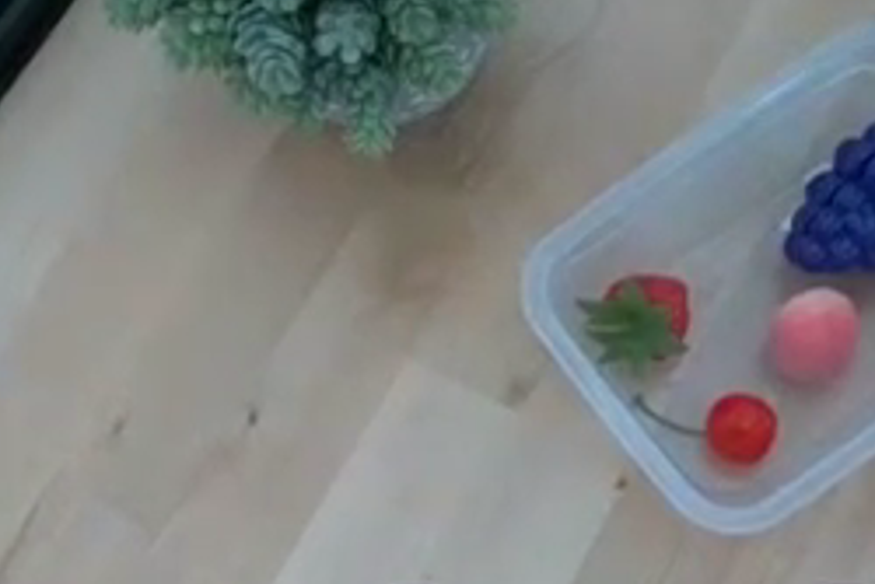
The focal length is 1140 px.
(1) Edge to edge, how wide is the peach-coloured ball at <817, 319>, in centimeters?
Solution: 3.0cm.
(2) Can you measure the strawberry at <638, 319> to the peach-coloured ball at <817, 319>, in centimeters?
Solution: 6.2cm.
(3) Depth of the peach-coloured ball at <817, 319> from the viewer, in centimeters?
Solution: 39.2cm.
